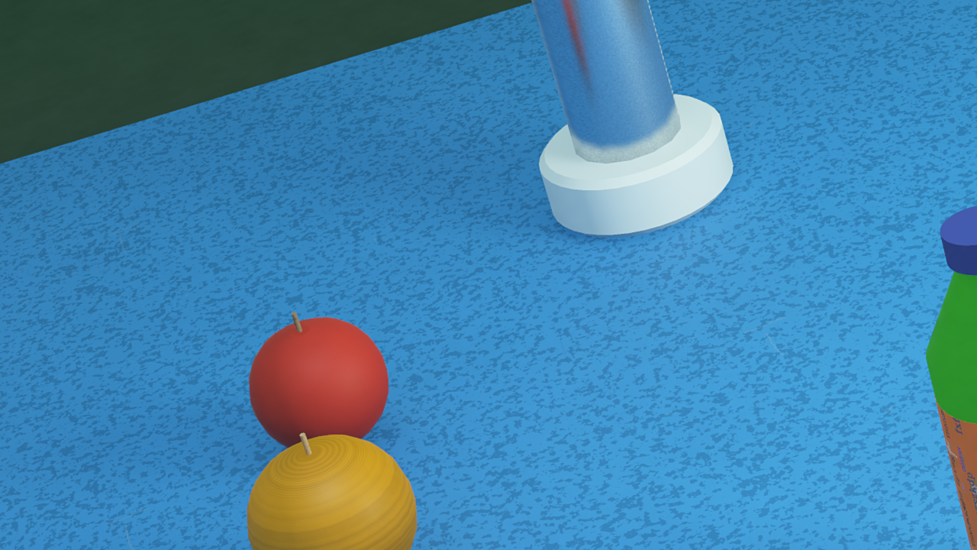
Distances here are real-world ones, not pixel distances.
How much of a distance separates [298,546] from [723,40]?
0.555 m

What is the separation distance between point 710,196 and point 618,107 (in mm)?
69

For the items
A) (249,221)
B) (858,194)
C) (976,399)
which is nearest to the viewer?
(976,399)

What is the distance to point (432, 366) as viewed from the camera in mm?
1510

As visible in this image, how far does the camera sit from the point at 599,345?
4.863 feet

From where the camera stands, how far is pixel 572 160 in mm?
1587

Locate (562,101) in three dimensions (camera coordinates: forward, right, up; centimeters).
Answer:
(157.6, 3.9, 9.0)

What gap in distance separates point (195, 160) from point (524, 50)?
0.208m

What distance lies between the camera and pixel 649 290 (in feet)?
4.977

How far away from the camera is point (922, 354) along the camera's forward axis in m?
1.394

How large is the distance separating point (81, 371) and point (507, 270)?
9.26 inches

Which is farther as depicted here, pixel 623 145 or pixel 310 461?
pixel 623 145

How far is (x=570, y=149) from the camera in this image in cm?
160.0

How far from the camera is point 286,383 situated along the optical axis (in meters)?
1.428

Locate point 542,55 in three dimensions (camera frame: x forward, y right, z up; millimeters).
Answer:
(1802, 32, 131)

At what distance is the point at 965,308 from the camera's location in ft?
3.716

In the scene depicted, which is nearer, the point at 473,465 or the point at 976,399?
the point at 976,399

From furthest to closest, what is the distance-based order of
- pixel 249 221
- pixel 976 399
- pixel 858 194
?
pixel 249 221, pixel 858 194, pixel 976 399

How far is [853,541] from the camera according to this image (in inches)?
50.37

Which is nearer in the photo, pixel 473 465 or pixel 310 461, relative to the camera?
pixel 310 461

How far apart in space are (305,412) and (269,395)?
20 millimetres

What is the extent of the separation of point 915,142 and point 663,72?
0.137 metres

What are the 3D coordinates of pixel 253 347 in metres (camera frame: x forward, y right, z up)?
(1.579, -0.123, -0.038)
